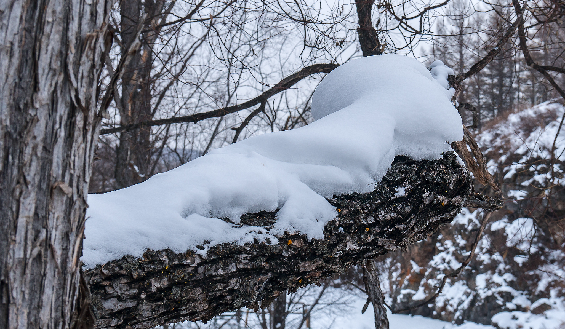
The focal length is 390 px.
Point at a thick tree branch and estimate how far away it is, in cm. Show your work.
Pixel: (234, 107)
Opposite edges: (100, 133), (337, 65)
Apparent size = √((337 - 100)² + (133 - 65)²) = 247 px
Actual size ≈ 100.0 cm
Distance from the camera = focal length · actual size / apparent size = 390 · 100.0 / 247 = 157.9 cm
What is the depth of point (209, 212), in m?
0.665
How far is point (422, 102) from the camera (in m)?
0.808
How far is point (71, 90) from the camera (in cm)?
44.0
